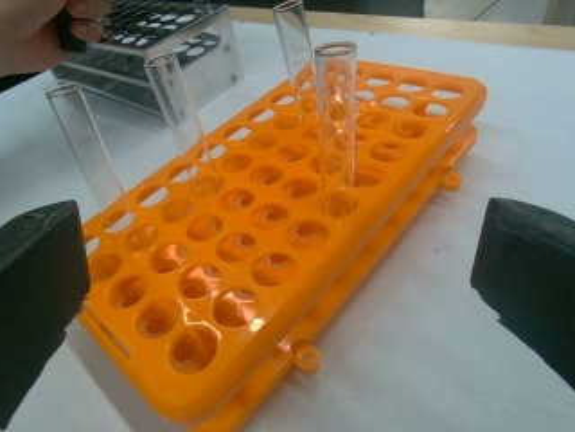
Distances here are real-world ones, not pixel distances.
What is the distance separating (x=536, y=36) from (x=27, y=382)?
19.75 inches

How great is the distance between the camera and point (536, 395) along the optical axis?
164mm

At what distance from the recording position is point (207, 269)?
0.551 feet

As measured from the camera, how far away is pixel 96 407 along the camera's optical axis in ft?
0.582

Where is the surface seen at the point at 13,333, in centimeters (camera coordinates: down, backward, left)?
(2.0, -6.1, 4.6)

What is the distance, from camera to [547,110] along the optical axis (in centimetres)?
29.2

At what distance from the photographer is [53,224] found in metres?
0.072

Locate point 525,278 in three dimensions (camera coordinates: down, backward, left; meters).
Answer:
(0.012, -0.077, -0.044)

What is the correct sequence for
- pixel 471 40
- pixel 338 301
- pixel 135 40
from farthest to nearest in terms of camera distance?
pixel 471 40
pixel 135 40
pixel 338 301

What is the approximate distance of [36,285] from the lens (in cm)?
6.6

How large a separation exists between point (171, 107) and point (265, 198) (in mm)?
62

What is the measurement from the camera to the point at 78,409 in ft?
0.584

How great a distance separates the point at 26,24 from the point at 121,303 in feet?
0.740

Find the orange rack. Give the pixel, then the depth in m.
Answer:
[275, 236], 0.174 m

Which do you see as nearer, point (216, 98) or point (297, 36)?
point (297, 36)

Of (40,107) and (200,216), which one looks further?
(40,107)

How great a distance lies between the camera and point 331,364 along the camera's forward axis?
18.2 centimetres

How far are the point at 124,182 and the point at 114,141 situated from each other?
0.246 feet
